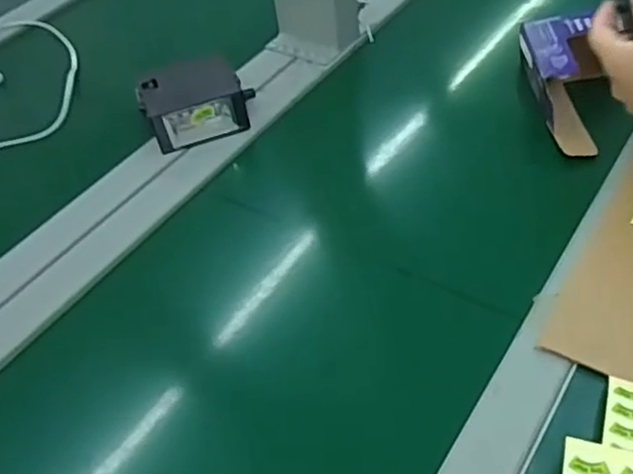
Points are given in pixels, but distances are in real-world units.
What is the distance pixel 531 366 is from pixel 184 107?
0.383 m

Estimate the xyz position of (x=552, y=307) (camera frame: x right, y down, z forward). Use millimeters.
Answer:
(161, 48, 444)

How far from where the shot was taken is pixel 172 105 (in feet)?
2.039

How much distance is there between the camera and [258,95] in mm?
688

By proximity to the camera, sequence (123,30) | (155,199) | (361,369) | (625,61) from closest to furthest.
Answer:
(625,61)
(155,199)
(123,30)
(361,369)

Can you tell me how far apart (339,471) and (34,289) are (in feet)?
2.863

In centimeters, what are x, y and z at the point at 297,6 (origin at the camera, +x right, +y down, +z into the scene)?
(-1.7, -23.9, 72.1)

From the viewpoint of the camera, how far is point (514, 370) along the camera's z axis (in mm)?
415

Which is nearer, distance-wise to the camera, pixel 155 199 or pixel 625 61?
pixel 625 61

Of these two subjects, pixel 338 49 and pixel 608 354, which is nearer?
pixel 608 354

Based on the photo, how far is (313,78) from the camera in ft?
2.287

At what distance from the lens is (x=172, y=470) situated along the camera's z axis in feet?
4.014

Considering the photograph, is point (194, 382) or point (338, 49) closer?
point (338, 49)

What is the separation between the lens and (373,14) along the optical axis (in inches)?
30.14

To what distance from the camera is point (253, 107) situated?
672 mm

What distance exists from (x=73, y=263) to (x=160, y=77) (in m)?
0.196

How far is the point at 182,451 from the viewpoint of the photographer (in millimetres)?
1224

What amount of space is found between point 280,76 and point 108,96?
0.477 m

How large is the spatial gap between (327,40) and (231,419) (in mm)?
776

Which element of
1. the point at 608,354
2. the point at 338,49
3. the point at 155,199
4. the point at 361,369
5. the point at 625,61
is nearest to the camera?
the point at 608,354

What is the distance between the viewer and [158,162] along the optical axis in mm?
630

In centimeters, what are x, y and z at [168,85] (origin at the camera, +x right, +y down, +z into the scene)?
(-13.5, -13.9, 64.1)

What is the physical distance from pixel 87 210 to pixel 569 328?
0.408m
